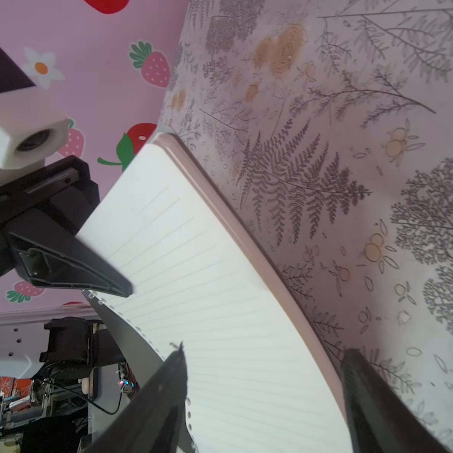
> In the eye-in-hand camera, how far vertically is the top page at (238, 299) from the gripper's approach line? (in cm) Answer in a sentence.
You need 0.2 cm up.
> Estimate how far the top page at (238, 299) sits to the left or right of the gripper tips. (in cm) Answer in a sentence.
It's 1.2 cm to the left.
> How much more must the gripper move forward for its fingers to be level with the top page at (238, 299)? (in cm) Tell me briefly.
Around 3.1 cm forward.
